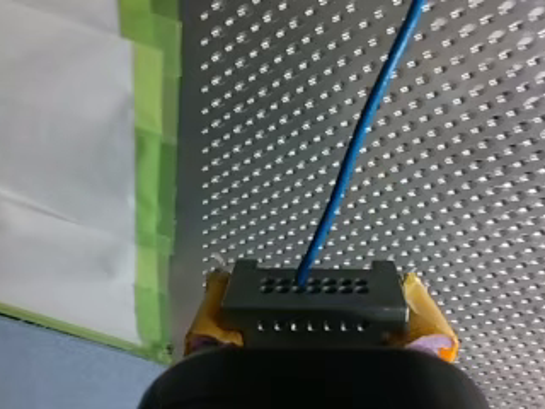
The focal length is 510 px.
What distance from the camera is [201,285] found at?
0.592 m

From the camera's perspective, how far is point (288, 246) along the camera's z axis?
20.44 inches

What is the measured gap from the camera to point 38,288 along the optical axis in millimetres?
697

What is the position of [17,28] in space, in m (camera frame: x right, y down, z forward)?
(-0.217, -0.150, 0.460)

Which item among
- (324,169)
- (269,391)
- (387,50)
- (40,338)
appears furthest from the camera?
(40,338)

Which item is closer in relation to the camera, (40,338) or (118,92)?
(118,92)

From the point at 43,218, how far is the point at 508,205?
1.643 feet

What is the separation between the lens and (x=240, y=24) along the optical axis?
39.6cm

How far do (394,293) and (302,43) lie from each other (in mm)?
309

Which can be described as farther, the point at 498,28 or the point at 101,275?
the point at 101,275

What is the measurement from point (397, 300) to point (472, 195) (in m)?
0.343

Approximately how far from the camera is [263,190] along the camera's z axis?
48.4 centimetres

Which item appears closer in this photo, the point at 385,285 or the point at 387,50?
the point at 385,285

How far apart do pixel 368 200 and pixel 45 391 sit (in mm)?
640

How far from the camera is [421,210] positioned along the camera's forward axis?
1.468ft

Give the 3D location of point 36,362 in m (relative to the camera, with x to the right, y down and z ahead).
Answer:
(-0.349, 0.235, 0.785)

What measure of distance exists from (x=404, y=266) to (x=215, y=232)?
0.195 meters

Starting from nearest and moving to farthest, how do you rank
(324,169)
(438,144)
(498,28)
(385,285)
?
1. (385,285)
2. (498,28)
3. (438,144)
4. (324,169)

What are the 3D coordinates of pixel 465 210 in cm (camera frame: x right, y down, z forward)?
(16.7, 0.5, 43.5)

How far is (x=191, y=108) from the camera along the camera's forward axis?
0.453m

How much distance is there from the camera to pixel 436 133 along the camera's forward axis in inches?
15.91

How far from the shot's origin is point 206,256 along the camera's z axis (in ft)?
1.840
